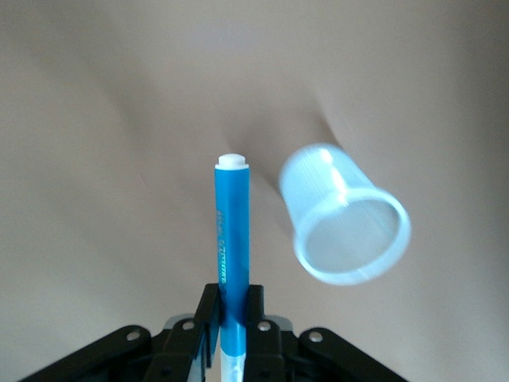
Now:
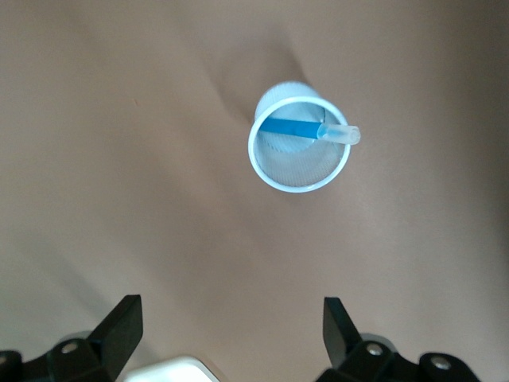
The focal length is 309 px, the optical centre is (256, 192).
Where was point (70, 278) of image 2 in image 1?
hidden
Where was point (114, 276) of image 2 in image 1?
hidden
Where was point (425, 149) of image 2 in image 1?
[457, 205]
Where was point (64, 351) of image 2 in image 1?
on the gripper
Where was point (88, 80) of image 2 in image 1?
[88, 162]
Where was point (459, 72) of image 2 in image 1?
[496, 131]
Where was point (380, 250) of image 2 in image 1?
[406, 300]
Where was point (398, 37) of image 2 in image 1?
[438, 101]
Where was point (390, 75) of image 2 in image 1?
[427, 138]
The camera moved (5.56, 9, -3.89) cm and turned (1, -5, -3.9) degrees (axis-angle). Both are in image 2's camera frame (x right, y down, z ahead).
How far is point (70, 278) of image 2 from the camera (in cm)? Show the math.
Same point in image 1: hidden, so can't triangulate
Estimated depth ≈ 47.7 cm
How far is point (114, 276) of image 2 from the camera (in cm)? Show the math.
Same point in image 1: hidden, so can't triangulate
Estimated depth ≈ 47.4 cm
